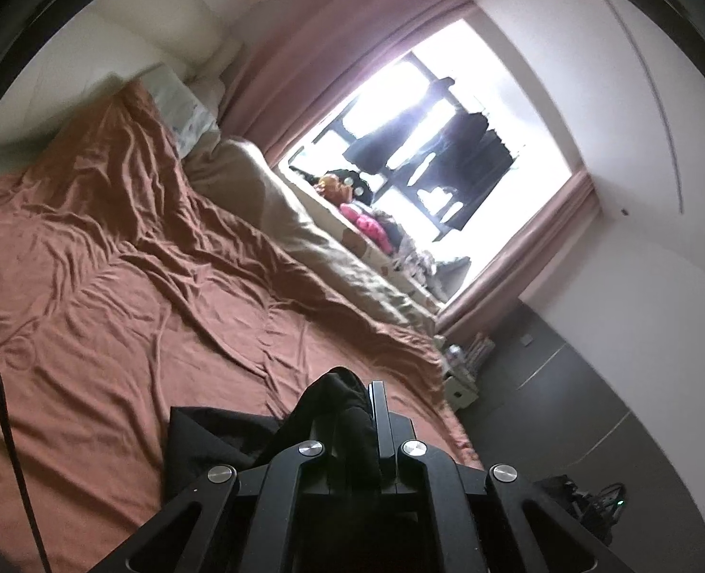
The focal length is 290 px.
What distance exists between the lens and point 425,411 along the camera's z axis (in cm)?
96.6

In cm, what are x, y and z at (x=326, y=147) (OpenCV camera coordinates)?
(-19.7, -104.6, 202.5)

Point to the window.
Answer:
(428, 140)

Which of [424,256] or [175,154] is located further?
[424,256]

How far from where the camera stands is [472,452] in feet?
3.111

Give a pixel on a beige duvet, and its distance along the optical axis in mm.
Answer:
[309,230], 1254 mm

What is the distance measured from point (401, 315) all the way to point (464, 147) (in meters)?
1.544

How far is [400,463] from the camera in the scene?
77mm

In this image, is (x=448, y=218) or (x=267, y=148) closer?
(x=267, y=148)

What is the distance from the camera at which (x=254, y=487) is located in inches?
2.55

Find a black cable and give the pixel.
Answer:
[4, 411]

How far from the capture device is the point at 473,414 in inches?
73.33

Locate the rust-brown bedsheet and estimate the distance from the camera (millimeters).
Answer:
(118, 268), 447 millimeters

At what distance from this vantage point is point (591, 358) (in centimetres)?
142.0

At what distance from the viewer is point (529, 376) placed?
1.722m

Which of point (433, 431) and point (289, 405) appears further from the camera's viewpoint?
point (433, 431)

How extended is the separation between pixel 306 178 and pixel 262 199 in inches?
40.89

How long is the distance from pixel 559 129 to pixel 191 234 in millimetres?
2454

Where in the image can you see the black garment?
(337, 411)

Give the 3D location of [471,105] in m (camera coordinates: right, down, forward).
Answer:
(0.948, -1.498, 1.908)

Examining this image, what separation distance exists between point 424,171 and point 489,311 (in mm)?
1184

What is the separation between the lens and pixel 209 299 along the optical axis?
62.2 cm
